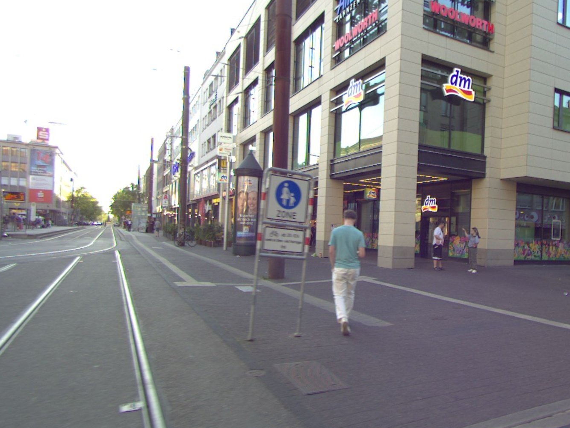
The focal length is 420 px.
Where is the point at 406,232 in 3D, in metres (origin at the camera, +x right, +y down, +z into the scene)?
(4.69, 0.69, 15.75)

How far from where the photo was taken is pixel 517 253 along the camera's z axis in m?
18.6

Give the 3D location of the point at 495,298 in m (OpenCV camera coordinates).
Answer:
(4.93, 1.91, 9.31)

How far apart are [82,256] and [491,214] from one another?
17.2 metres

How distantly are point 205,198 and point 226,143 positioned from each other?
34.3 ft

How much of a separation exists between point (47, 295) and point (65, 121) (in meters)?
25.1

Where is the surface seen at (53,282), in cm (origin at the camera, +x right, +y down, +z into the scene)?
(-549, 158, 1085)

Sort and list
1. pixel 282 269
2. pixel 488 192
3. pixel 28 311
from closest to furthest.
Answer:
pixel 28 311, pixel 282 269, pixel 488 192

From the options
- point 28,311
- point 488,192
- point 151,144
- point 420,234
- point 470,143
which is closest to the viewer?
point 28,311

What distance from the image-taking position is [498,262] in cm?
1766

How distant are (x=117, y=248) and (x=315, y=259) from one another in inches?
440

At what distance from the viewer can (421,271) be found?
46.8 ft

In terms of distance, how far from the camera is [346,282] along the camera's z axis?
20.5 feet

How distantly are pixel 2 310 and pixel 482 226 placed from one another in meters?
16.5

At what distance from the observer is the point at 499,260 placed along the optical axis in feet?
57.9

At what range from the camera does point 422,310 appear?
7985 mm

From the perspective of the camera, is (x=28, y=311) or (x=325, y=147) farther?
(x=325, y=147)

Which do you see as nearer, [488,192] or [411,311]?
[411,311]

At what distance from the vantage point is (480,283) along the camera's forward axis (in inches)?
462

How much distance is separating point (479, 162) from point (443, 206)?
2835 millimetres

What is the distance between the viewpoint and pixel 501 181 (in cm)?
1769

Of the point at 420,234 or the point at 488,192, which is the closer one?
the point at 488,192

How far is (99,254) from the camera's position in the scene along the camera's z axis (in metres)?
19.0
